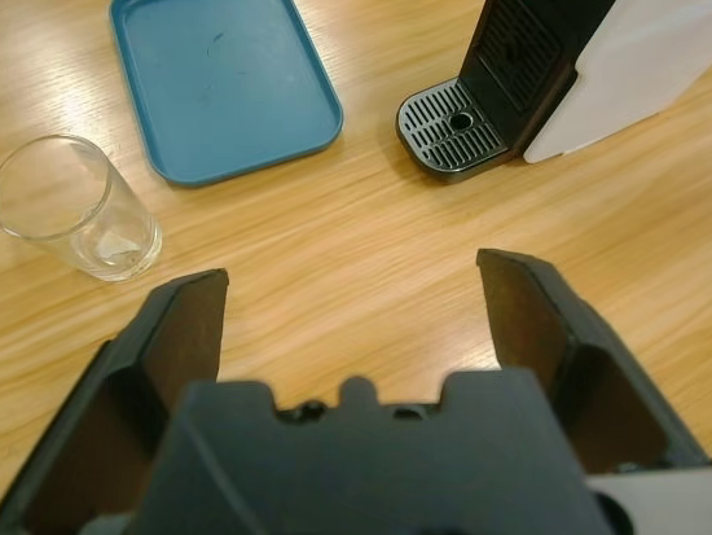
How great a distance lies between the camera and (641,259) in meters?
0.33

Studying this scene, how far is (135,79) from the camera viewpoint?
1.181 ft

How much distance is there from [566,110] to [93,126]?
38.6cm

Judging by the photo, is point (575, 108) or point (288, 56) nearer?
point (575, 108)

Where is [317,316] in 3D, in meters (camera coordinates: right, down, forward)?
(-0.030, 0.038, 0.296)

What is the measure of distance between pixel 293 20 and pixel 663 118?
0.38 meters

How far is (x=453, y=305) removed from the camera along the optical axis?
30.7 cm

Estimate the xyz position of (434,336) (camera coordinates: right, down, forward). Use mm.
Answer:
(61, 54, 297)

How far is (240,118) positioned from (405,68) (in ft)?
0.55

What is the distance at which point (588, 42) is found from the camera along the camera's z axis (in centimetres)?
23.8

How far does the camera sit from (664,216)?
1.152ft

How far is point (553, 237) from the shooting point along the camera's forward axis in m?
0.34

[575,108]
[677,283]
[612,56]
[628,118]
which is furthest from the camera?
[628,118]

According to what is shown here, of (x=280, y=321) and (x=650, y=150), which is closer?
(x=280, y=321)

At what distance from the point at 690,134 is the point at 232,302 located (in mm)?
460

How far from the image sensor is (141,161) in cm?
33.3

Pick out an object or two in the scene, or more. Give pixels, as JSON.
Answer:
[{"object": "empty glass", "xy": [73, 205]}]

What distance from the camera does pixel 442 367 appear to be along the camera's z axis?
11.36 inches
